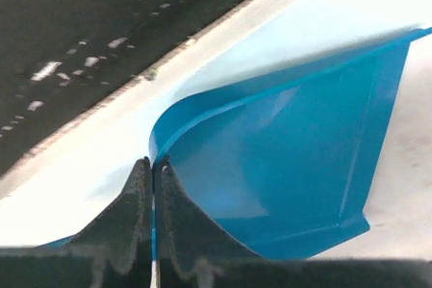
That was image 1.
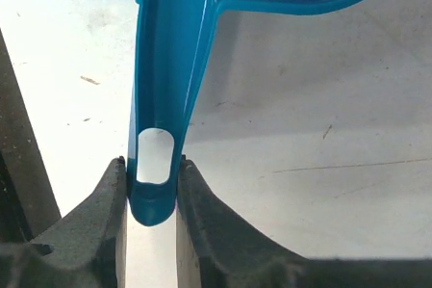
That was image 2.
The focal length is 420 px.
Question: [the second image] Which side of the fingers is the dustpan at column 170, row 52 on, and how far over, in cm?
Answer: right by 0.5 cm

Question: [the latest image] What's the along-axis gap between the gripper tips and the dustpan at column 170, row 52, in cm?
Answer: 0.9 cm

